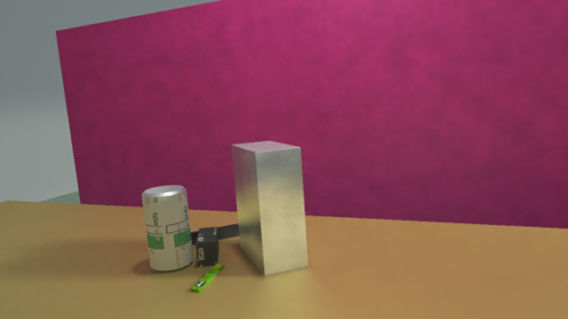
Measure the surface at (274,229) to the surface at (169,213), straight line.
15.9 cm
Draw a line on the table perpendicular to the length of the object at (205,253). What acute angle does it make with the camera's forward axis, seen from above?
82 deg
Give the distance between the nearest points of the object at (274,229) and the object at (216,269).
4.4 cm
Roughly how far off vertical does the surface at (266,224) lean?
0 deg
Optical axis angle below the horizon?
8 deg
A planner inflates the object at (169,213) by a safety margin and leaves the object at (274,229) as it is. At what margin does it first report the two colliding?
8.3 cm
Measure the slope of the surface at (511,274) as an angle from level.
0 deg
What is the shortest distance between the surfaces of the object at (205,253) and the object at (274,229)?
3.6 cm
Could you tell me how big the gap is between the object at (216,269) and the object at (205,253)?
0.6 cm
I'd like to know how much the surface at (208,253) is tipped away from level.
90 deg
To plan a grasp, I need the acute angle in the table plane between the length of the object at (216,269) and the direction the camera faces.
16 deg
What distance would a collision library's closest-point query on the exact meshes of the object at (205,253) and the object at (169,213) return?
0.9 cm
